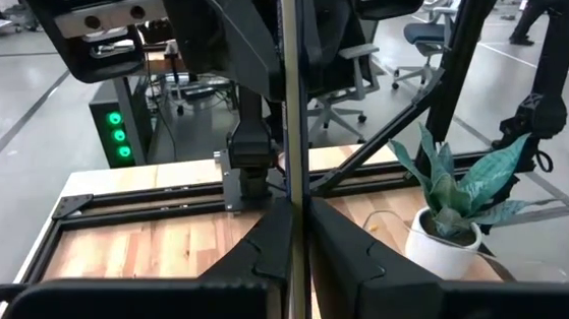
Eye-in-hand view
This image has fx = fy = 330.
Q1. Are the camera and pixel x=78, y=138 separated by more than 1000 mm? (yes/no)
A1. yes

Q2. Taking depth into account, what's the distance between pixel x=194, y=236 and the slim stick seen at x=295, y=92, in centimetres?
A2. 55.6 cm

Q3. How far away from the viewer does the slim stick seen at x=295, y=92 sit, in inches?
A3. 3.9 in

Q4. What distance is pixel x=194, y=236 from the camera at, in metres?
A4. 0.603 m

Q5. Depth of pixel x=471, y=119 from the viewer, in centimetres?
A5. 284.2 cm

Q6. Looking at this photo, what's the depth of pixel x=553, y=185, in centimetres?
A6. 209.4 cm

